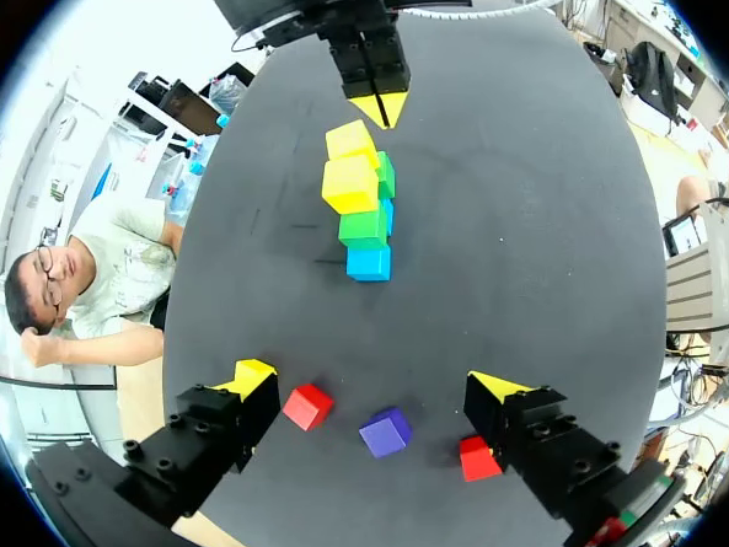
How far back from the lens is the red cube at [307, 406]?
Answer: 20.0 cm
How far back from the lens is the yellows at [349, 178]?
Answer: 16.1 cm
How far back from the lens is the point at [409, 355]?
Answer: 20.9 cm
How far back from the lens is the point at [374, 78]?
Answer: 13.9 cm
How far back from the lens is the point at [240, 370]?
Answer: 22.8 cm
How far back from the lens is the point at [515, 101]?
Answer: 22.3 cm
